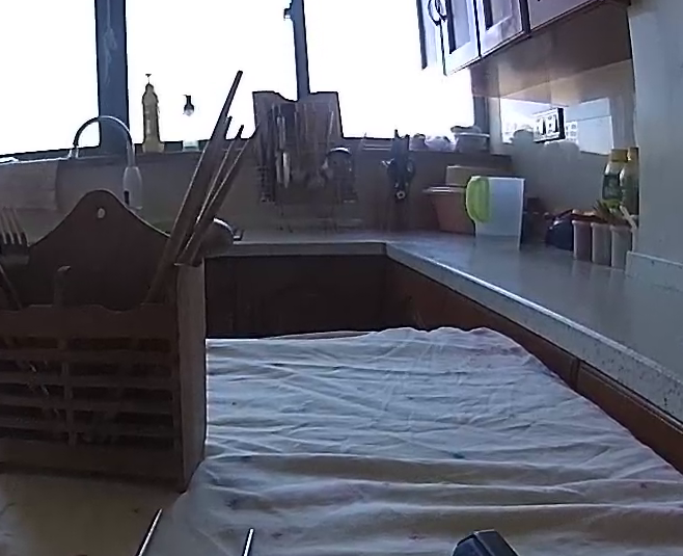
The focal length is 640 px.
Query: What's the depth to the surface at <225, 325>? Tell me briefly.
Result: Somewhere near 4.9 feet.
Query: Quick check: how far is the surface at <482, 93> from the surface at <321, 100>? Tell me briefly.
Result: I get 2.2 feet.
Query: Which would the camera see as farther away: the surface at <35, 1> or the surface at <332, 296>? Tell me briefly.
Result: The surface at <35, 1> is the more distant one.
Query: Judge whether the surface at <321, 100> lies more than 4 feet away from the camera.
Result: Yes
